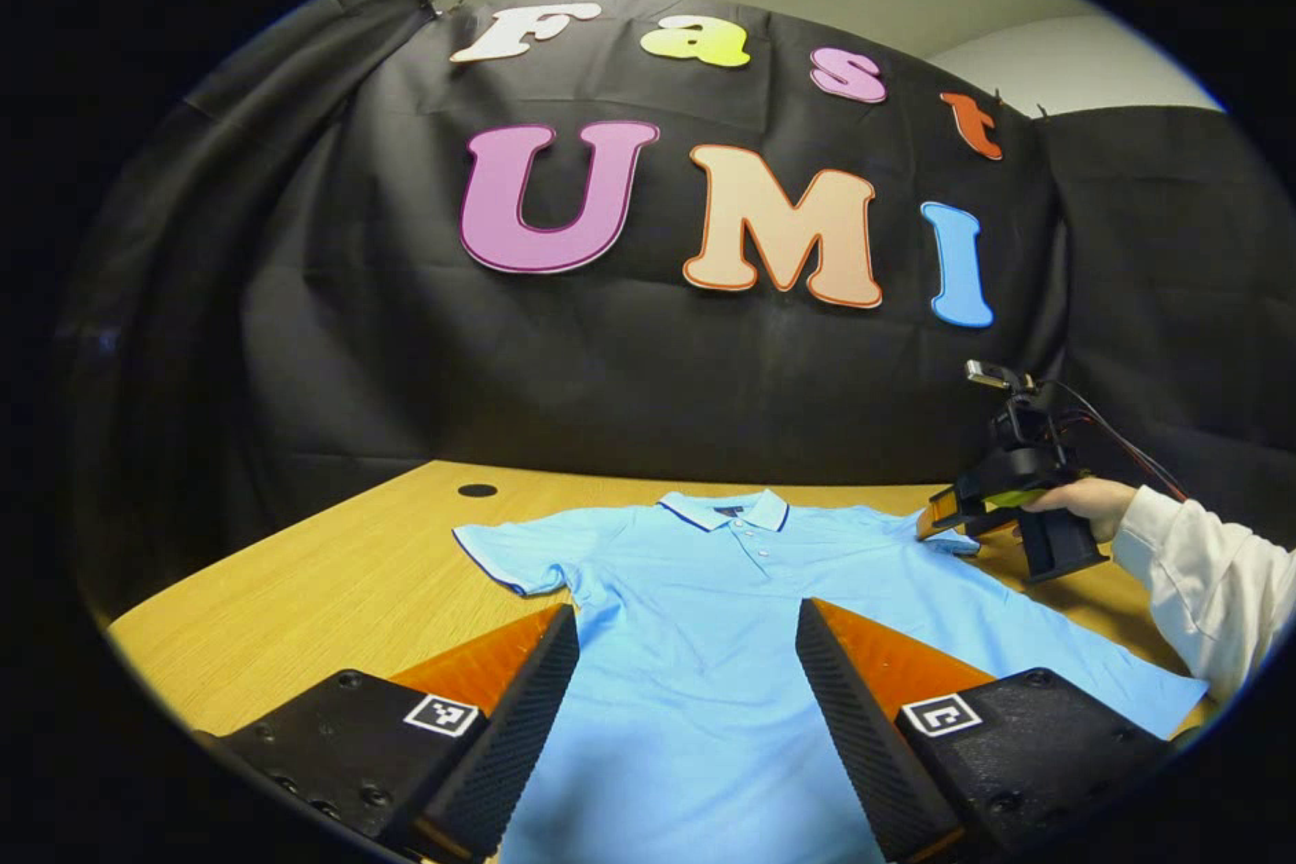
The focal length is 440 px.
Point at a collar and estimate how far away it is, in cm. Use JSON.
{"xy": [689, 508], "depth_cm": 53.0}
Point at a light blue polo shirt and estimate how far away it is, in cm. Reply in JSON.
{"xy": [672, 577], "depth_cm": 34.8}
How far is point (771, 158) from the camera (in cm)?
59.4
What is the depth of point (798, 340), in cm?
65.3
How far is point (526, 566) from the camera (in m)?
0.33
